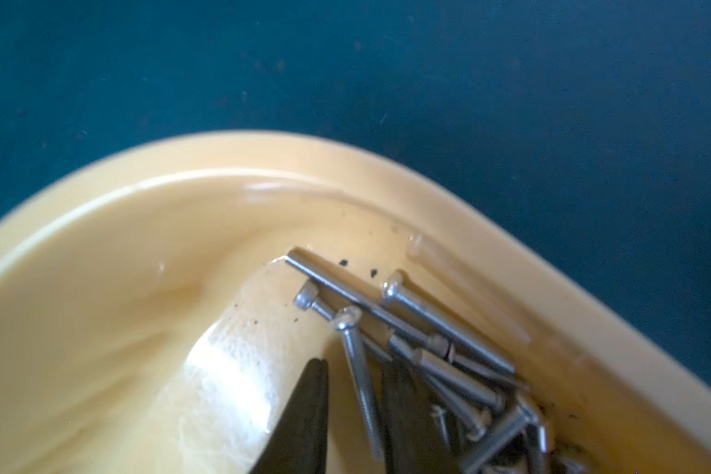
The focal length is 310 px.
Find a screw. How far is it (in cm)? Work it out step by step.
Position in the image: (460, 333)
Edge pixels: (386, 281), (497, 369)
Size in the image = √((497 - 386)² + (369 - 281)²) = 142 px
True size ≈ 3.9 cm
Depth = focal length × true size / size in the image = 310 × 3.9 / 142 = 8.5 cm
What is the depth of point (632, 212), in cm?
10.8
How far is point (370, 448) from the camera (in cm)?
9.6
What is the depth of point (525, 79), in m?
0.113
